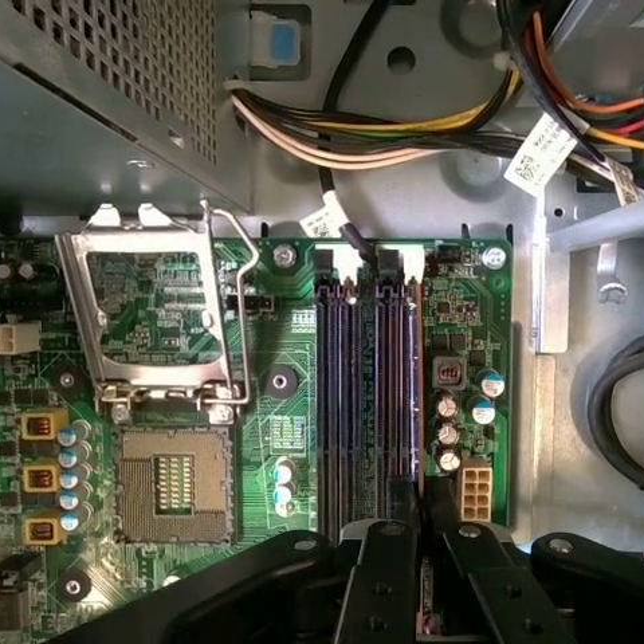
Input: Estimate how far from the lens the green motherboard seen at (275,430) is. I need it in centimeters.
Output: About 18.6 cm
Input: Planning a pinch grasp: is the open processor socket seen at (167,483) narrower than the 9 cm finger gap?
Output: Yep
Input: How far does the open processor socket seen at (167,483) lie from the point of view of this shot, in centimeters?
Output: About 18.6 cm
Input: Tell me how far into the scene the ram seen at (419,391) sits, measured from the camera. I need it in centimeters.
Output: About 17.3 cm
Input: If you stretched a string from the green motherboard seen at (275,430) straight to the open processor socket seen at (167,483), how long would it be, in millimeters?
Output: About 43 mm
